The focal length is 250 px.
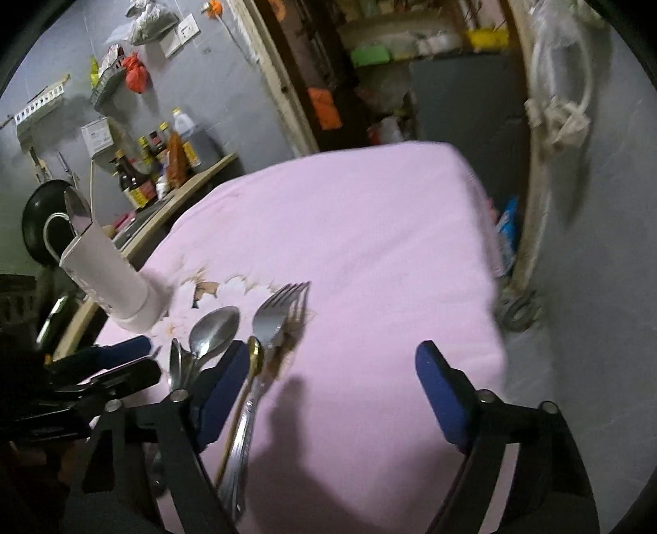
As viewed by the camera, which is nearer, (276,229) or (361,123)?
(276,229)

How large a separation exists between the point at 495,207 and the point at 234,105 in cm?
116.0

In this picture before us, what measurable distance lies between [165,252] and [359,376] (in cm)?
34.8

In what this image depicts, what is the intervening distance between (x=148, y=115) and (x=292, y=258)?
41.00 inches

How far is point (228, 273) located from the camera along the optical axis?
236 millimetres

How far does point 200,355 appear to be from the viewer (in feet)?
0.551

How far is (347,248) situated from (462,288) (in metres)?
0.098

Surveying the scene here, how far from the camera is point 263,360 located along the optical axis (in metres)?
0.145

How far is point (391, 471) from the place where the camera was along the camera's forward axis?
0.286 feet

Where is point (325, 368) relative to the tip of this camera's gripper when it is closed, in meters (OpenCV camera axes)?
(-0.004, 0.016, 0.011)

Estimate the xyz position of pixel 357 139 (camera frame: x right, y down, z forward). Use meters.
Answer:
(0.158, -0.804, 1.307)

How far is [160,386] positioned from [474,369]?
0.223m

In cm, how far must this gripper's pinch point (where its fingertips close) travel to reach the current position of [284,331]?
5.2

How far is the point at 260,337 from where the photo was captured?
0.498ft

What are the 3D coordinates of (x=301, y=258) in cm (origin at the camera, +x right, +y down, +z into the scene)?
(-2.5, -1.6, 21.8)

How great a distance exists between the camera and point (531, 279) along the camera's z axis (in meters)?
0.777

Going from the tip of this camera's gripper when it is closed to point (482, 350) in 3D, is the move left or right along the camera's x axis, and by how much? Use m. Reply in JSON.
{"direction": "right", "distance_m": 0.082}

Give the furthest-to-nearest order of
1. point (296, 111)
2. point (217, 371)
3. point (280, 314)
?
point (296, 111) > point (280, 314) > point (217, 371)

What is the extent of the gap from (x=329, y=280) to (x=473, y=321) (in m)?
0.106

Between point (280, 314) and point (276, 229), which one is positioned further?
point (276, 229)

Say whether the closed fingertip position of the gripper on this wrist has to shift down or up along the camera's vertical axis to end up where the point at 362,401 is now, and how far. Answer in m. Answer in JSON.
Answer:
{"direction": "down", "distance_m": 0.028}

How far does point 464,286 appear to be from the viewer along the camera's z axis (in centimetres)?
14.8

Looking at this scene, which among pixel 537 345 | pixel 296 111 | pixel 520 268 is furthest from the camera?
pixel 520 268

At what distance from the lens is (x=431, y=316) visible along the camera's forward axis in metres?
0.142

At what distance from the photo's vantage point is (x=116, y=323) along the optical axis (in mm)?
243

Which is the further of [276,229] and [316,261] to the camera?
[276,229]

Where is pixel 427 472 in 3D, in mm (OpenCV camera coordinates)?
(43, 87, 82)
